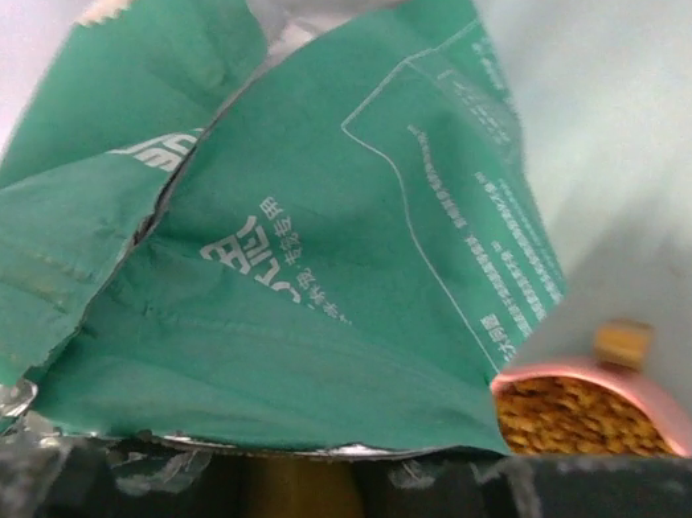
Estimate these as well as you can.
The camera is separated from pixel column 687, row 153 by 299 mm.
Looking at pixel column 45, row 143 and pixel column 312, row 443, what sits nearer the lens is pixel column 312, row 443.
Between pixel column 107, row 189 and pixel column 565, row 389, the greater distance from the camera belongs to pixel column 565, row 389.
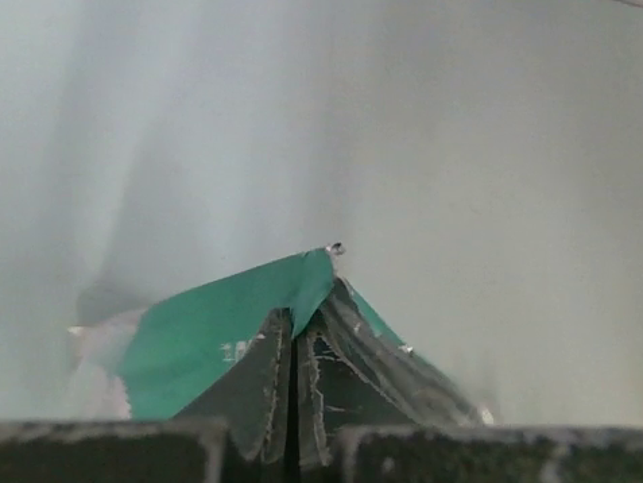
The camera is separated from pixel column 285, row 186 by 520 mm.
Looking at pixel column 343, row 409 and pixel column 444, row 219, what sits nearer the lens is pixel column 343, row 409.
